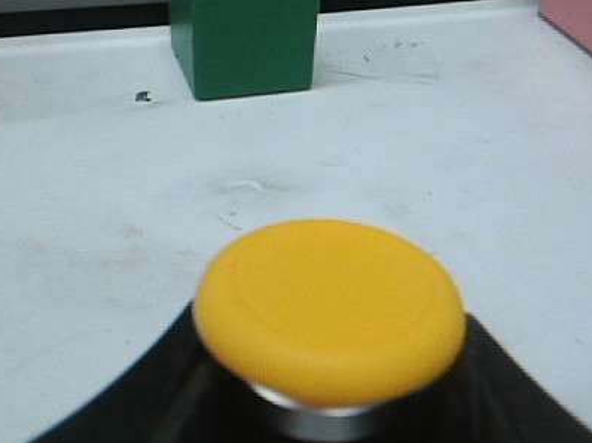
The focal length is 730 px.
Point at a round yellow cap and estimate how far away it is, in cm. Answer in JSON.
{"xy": [327, 308], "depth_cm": 10.2}
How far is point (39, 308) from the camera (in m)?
0.196
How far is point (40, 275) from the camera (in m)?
0.206
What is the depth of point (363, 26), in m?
0.352
